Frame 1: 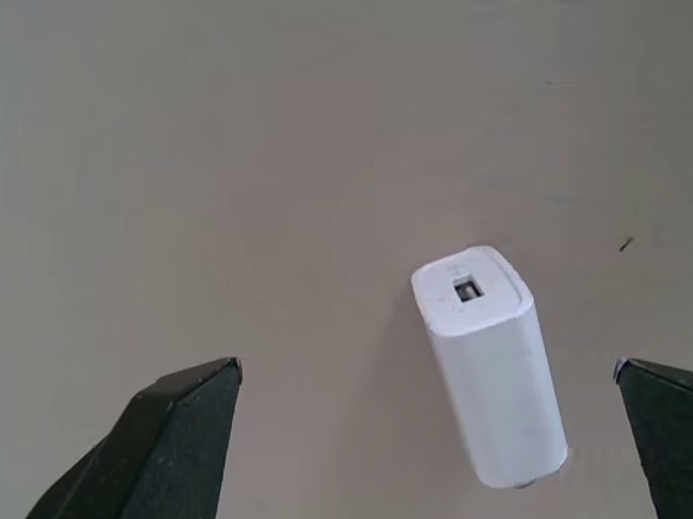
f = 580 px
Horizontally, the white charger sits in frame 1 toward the right.
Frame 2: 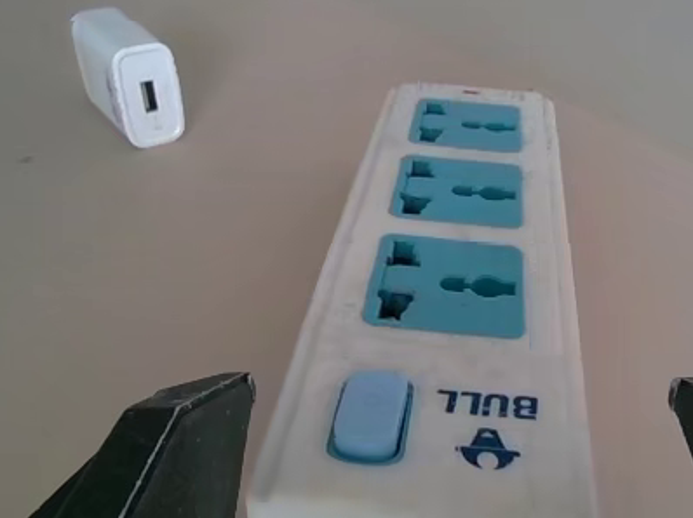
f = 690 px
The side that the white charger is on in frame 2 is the left.
